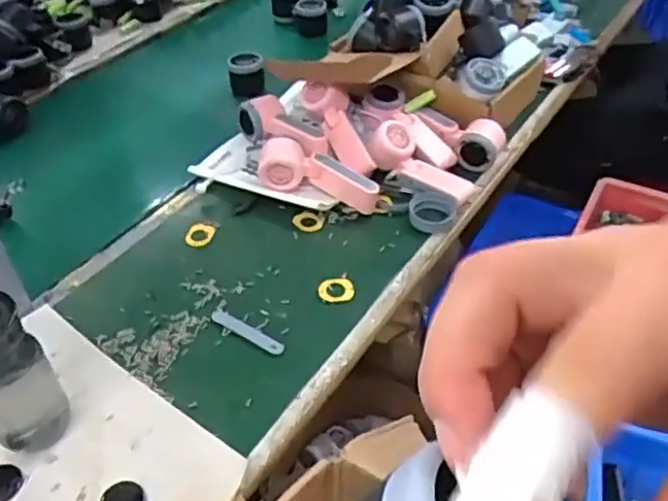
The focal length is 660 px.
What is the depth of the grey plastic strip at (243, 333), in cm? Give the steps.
Opposite edges: (212, 312), (283, 352)
Actual size ≈ 8.8 cm
Size in pixels = √((283 − 212)² + (352 − 312)²) = 81 px
Depth = focal length × actual size ÷ size in pixels = 660 × 8.8 ÷ 81 = 71.7 cm
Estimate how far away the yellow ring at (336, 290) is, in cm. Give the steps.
Opposite edges: (316, 290), (355, 290)
Actual size ≈ 4.4 cm
Size in pixels = 355 − 316 = 39 px
Depth = focal length × actual size ÷ size in pixels = 660 × 4.4 ÷ 39 = 74.5 cm
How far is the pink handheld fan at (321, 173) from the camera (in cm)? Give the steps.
Opposite edges: (259, 158), (379, 191)
Actual size ≈ 16.3 cm
Size in pixels = √((379 − 259)² + (191 − 158)²) = 124 px
Depth = focal length × actual size ÷ size in pixels = 660 × 16.3 ÷ 124 = 86.8 cm
